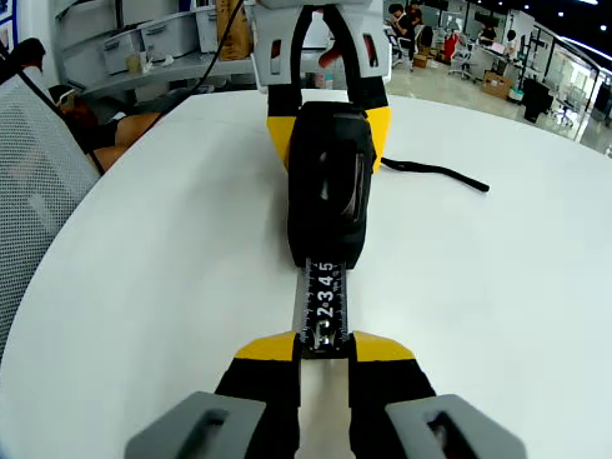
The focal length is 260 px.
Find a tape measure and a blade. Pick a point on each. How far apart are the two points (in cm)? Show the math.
Tape measure: pixel (325, 178), depth ≈ 12.6 cm
Blade: pixel (325, 304), depth ≈ 13.1 cm
Offset in the image plane ≈ 6.4 cm
Depth offset = 13.1 - 12.6 = 0.5 cm
Total distance = sqrt(offset in the image plane^2 + depth offset^2) = sqrt(6.4^2 + 0.5^2) = 6.4 cm
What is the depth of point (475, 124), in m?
0.371
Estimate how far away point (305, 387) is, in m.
0.108
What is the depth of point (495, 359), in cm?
11.5
